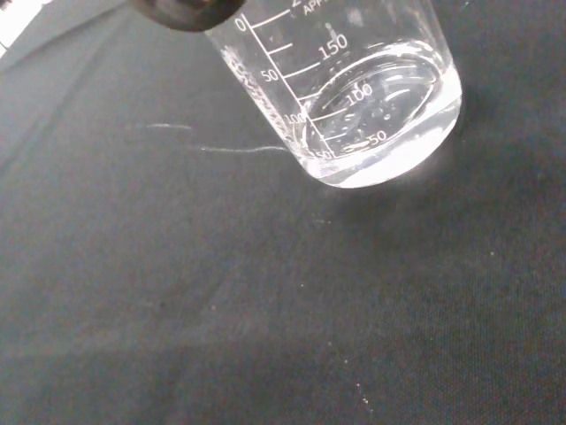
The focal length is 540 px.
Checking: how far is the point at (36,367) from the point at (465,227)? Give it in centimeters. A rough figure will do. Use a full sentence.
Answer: The segment joining the point at (36,367) and the point at (465,227) has a length of 18 cm.
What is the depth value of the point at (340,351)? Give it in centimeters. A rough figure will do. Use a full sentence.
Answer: The camera is separated from the point at (340,351) by 16 cm.
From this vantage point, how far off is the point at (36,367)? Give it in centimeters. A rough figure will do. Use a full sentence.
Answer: Seen from the camera, the point at (36,367) lies at a depth of 23 cm.
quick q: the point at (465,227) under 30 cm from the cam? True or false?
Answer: True.
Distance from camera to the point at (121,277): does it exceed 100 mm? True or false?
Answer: True.
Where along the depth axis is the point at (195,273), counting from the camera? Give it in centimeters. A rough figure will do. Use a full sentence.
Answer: The camera is separated from the point at (195,273) by 21 cm.
